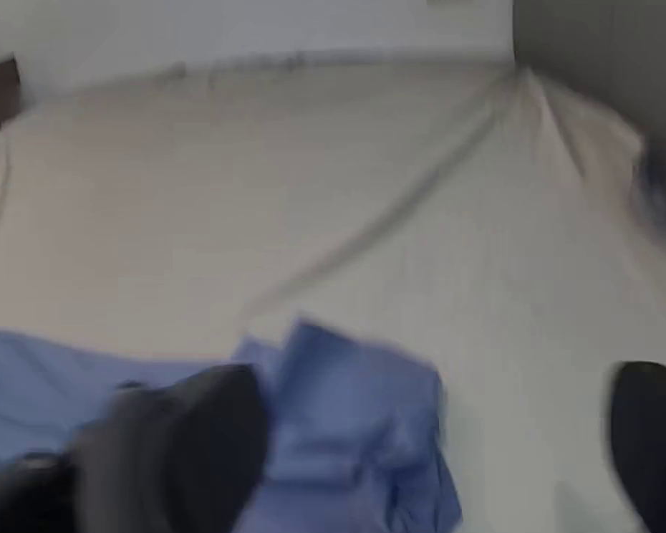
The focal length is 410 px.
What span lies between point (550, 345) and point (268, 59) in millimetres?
1435

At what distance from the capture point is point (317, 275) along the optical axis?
1.382 ft

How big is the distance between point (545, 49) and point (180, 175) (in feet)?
3.102

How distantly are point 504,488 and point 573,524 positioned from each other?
0.051 m

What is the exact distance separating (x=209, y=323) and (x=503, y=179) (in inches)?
16.70

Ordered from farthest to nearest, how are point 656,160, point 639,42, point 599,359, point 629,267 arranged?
point 639,42
point 656,160
point 629,267
point 599,359

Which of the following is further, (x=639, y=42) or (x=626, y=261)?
(x=639, y=42)

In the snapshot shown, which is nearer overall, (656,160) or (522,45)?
(656,160)

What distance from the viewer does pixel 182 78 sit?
4.624 feet

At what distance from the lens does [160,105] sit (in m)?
1.102

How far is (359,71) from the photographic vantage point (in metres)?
1.177

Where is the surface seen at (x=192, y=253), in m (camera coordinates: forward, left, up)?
(0.481, 0.170, 0.011)

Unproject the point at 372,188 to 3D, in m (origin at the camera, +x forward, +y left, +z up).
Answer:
(0.556, -0.053, 0.108)

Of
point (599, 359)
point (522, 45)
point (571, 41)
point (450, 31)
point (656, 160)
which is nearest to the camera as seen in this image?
point (599, 359)

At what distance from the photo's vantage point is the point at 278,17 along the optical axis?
1.290m

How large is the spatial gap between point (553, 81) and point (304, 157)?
2.292ft

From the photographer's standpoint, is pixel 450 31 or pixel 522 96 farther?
pixel 450 31

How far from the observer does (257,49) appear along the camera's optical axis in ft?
4.494

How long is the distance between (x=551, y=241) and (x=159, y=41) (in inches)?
62.73

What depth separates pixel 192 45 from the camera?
1.376m

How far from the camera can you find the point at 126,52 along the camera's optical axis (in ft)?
4.611

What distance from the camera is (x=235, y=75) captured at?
1319 millimetres

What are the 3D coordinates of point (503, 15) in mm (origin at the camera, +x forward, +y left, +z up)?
(1177, -586, 904)
